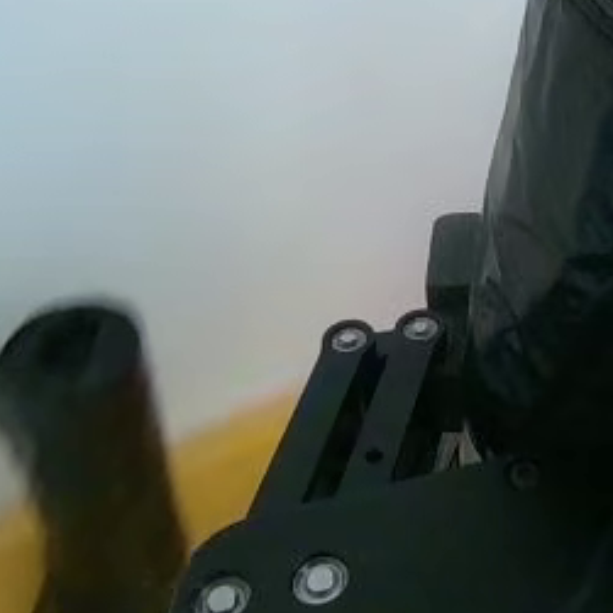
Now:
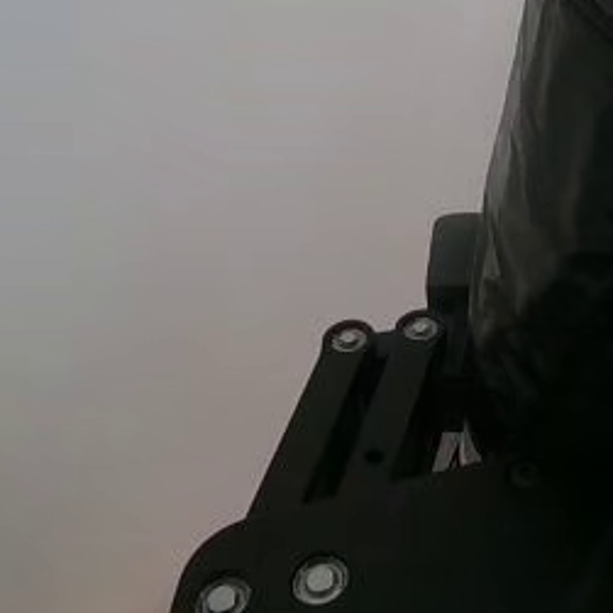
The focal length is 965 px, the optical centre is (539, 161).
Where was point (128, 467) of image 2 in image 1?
[302, 232]
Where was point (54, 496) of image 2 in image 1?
[238, 253]
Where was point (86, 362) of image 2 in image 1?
[259, 127]
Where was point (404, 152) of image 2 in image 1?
out of view
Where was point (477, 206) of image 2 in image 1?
out of view
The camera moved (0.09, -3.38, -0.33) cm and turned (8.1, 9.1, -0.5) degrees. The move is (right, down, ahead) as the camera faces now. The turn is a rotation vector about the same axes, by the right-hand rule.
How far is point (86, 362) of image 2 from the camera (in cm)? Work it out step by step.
Same point in image 1: (259, 127)
Lens distortion: small
With the camera's turn undone = (259, 127) rotated by (-8.1, -9.1, 0.5) degrees = (81, 263)
Disparity in y = 263 - 362 = -99 px
Pixels from centre = 263 - 161 = 102 px
Depth = (focal length * move down - pixels from centre * move ahead) / disparity = (965 * (-3.38) - 102 * (-0.33)) / (-99) = (-3261.7 - (-33.66)) / (-99) = -3228.04 / (-99) = 32.6 cm
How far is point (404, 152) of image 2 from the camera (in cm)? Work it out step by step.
Same point in image 1: out of view, so can't triangulate
Depth ~ 40.8 cm
